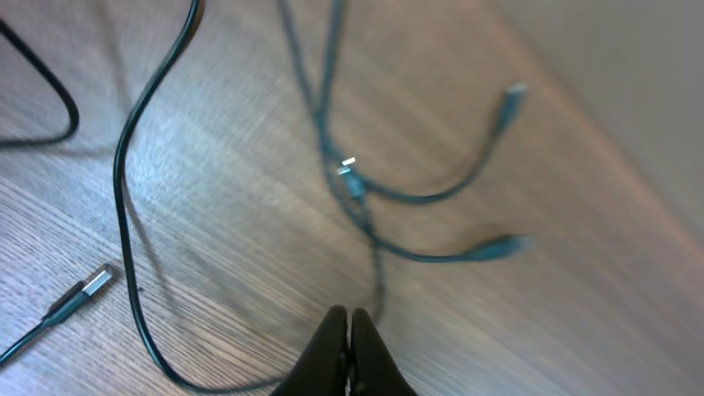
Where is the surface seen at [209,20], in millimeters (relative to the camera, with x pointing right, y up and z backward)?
(-80, 100, -199)

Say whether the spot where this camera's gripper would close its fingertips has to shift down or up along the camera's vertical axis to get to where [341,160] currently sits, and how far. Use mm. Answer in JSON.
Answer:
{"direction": "up", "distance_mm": 57}

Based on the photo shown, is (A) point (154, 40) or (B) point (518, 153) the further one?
(B) point (518, 153)

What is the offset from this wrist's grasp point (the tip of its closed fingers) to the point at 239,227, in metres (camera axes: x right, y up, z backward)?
(-0.062, 0.018, -0.102)

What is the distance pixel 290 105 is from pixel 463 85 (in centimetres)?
12.0

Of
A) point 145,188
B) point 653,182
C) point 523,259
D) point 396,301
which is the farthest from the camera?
point 653,182

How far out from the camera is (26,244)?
168mm

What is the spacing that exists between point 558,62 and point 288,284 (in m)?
0.238

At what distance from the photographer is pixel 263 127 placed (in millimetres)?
204

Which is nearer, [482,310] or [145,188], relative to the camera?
[145,188]

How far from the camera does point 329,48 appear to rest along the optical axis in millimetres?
218

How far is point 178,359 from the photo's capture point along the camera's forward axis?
18.4 cm

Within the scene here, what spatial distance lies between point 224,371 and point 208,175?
10.6 centimetres

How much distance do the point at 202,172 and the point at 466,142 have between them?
0.551 feet

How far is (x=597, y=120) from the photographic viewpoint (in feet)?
0.882

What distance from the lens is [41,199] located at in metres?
0.171

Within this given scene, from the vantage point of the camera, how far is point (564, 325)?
0.257m

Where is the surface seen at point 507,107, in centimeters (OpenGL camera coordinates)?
(11.0, 6.5, -25.4)

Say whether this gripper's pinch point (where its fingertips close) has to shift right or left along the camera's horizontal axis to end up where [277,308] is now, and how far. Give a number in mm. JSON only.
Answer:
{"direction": "left", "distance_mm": 41}

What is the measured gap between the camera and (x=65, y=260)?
0.565 feet

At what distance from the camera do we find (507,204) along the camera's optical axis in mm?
249

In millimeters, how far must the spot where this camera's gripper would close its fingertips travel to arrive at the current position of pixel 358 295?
121

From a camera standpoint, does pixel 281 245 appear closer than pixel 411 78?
Yes

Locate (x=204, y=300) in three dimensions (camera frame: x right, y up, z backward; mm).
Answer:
(-79, -54, -189)

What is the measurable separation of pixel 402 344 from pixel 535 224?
12.8cm

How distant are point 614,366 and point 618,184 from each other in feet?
0.461

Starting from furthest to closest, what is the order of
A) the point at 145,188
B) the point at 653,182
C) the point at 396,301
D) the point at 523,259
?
the point at 653,182 → the point at 523,259 → the point at 396,301 → the point at 145,188
